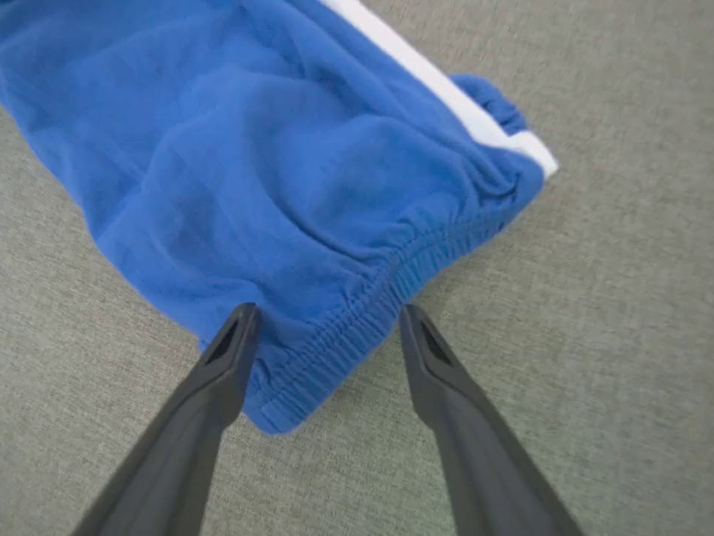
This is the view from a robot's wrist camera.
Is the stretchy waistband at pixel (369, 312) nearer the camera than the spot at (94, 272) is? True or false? true
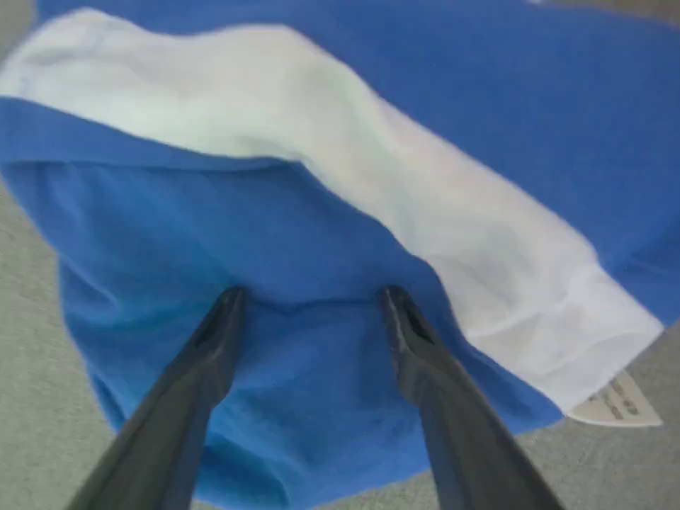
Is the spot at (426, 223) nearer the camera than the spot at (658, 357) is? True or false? true
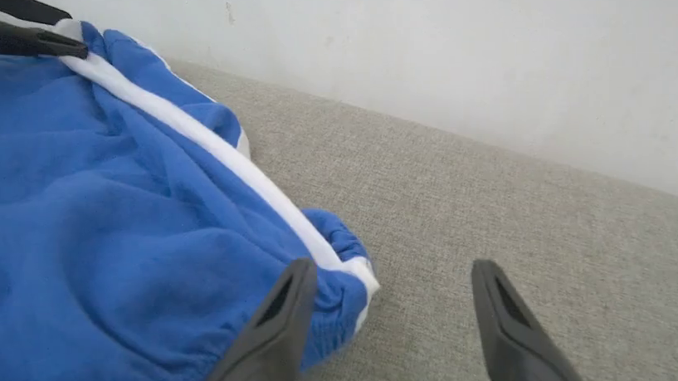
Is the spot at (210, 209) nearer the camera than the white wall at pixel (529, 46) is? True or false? true
